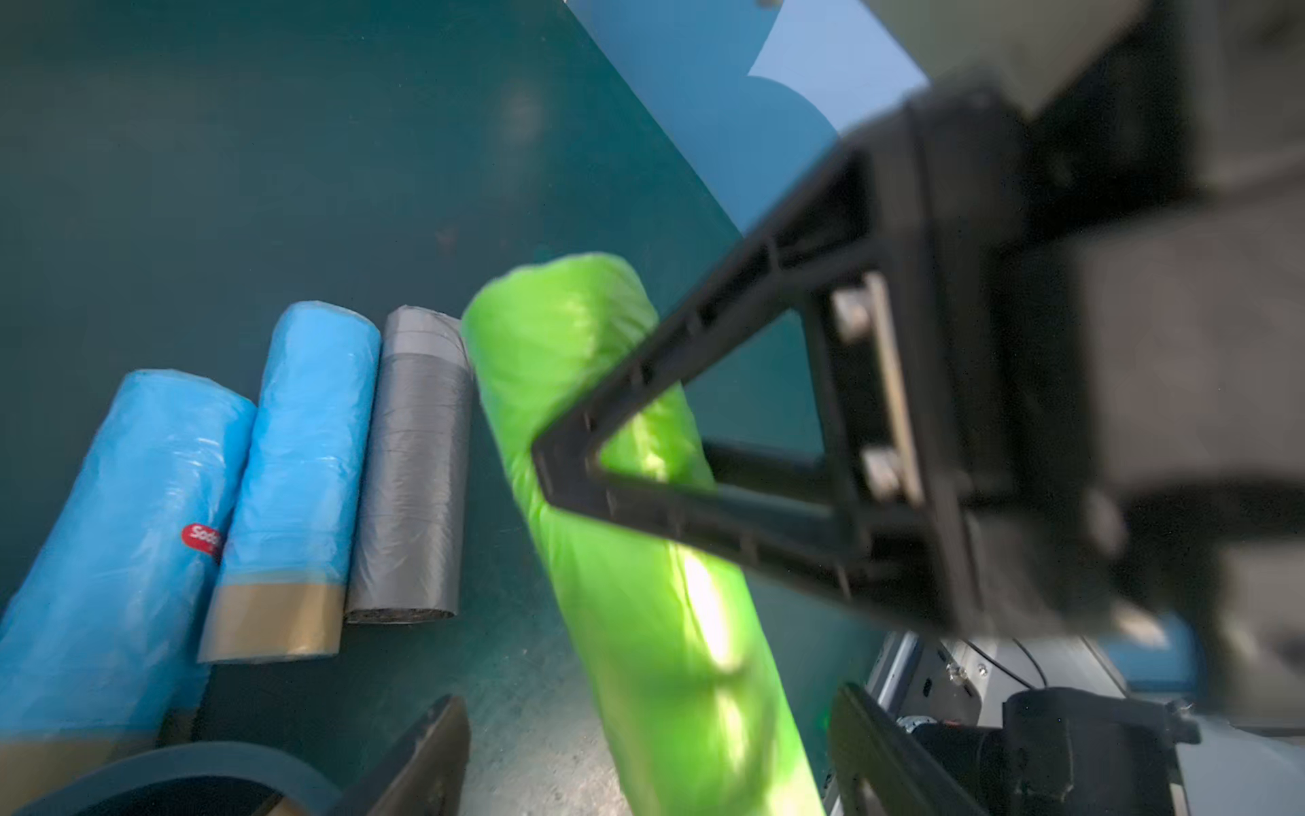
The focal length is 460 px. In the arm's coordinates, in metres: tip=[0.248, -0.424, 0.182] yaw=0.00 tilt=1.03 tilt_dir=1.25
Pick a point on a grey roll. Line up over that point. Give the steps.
Grey roll: pixel (418, 481)
Where the gripper would land: (485, 693)
Gap right in the image ≈ -0.050 m
Gap up in the image ≈ 0.082 m
Image right, in the arm's axes = (cos(yaw), sin(yaw)) = (cos(0.00), sin(0.00)) = (1.000, 0.000)
Image up, in the arm's axes = (-sin(yaw), cos(yaw)) = (0.000, 1.000)
Move = gap right · image right + gap up · image up = -0.050 · (1.000, 0.000) + 0.082 · (0.000, 1.000) = (-0.050, 0.082) m
Target = tip + move = (0.248, -0.424) + (-0.050, 0.082) = (0.198, -0.342) m
Length of the move = √((-0.050)² + 0.082²) = 0.096 m
Lined up before the move (within 0.02 m)? 0.096 ≥ 0.02, so no
